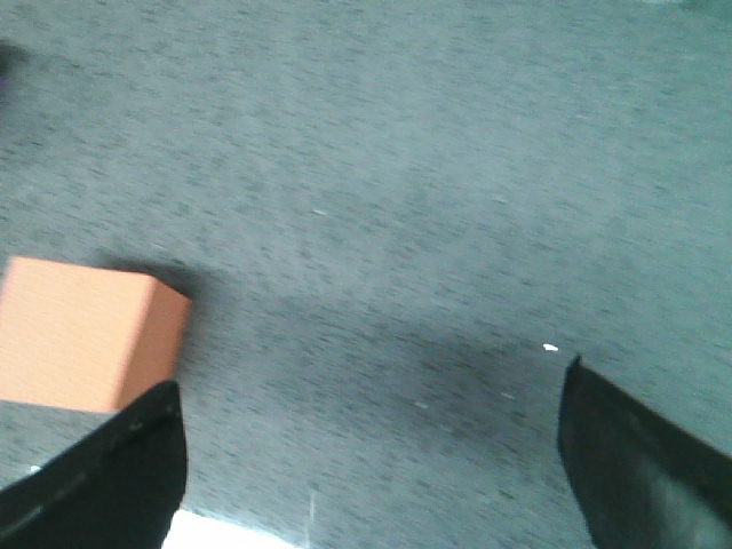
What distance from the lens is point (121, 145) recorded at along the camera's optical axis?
12.69 inches

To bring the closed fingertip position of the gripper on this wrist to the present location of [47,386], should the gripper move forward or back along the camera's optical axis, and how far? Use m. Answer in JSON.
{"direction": "forward", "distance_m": 0.112}

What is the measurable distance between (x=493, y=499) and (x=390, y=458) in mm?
55

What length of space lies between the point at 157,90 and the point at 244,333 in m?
0.153

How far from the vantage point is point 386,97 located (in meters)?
0.339

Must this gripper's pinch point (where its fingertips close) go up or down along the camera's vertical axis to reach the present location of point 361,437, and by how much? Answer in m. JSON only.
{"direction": "down", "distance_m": 0.058}

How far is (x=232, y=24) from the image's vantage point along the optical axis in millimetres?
346

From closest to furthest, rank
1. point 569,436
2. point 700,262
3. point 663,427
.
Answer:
1. point 663,427
2. point 569,436
3. point 700,262

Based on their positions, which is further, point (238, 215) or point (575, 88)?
point (575, 88)

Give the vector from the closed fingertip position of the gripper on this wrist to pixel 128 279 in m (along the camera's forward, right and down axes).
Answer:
(0.127, -0.104, -0.024)

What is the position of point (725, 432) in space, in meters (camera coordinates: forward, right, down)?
(0.299, 0.192, 0.090)

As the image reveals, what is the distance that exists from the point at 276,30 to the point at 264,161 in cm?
8.7

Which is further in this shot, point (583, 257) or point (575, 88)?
point (575, 88)

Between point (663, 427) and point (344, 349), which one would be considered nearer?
point (663, 427)

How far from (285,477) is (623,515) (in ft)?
0.714

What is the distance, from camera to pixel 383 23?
0.352 metres

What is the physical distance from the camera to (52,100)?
32.7 cm

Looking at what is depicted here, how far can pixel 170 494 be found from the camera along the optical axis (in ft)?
0.344

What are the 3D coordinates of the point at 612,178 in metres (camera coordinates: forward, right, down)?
(0.333, 0.147, -0.048)

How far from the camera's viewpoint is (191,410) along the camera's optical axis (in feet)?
0.945

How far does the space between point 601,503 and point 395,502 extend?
0.200 meters

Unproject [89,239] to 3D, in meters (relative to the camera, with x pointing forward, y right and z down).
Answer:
(0.308, -0.148, -0.012)

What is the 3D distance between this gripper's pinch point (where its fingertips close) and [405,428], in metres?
0.184

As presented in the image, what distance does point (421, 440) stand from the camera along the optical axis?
11.40 inches

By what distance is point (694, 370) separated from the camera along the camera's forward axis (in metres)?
0.307

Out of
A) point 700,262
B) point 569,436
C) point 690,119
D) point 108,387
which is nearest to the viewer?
point 569,436

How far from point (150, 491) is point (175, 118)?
0.890 ft
